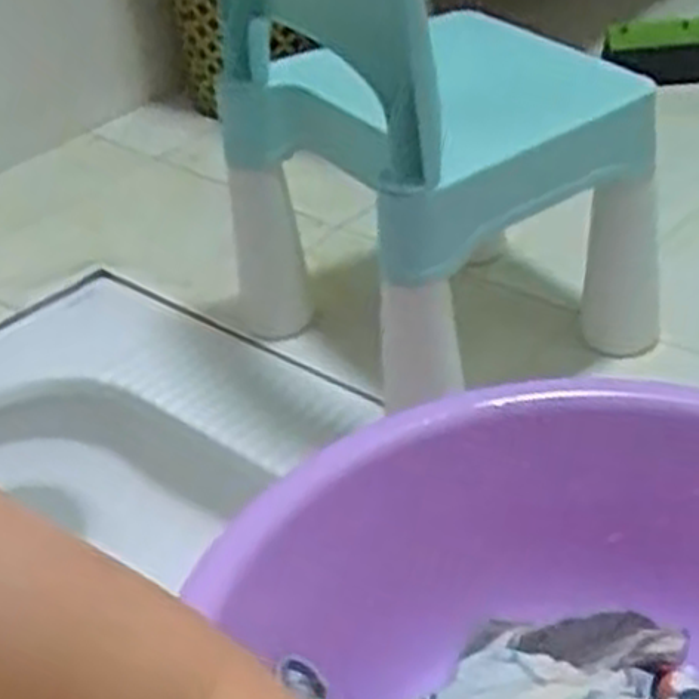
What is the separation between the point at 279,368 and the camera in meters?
1.013

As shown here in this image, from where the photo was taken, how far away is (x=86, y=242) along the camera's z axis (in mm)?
1196

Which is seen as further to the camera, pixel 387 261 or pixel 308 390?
pixel 308 390

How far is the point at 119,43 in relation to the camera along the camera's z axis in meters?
1.335

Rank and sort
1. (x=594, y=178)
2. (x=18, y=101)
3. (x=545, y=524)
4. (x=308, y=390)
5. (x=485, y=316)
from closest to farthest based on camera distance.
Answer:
1. (x=545, y=524)
2. (x=594, y=178)
3. (x=308, y=390)
4. (x=485, y=316)
5. (x=18, y=101)

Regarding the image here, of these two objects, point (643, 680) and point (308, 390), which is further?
point (308, 390)

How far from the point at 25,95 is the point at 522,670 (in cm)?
91.6

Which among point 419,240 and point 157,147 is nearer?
point 419,240

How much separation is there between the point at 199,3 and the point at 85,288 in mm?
380

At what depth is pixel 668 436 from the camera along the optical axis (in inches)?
26.67

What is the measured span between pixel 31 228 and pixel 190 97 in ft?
0.945

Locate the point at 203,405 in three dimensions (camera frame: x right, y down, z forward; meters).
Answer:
(-0.124, 0.047, 0.985)

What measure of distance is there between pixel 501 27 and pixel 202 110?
575mm

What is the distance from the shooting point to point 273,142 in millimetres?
921

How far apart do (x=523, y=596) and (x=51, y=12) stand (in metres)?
0.860

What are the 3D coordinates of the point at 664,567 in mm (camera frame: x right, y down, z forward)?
(195, 135, 706)

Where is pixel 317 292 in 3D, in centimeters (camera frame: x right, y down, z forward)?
(-3.1, -5.6, 112.2)

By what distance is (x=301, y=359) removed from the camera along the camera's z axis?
39.87 inches

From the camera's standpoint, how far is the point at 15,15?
1238 mm

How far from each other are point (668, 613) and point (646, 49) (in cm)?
90.8

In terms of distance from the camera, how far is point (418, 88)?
709 millimetres

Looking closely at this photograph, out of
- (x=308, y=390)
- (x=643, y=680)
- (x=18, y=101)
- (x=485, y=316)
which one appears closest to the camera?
(x=643, y=680)

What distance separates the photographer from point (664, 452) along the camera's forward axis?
0.682 meters
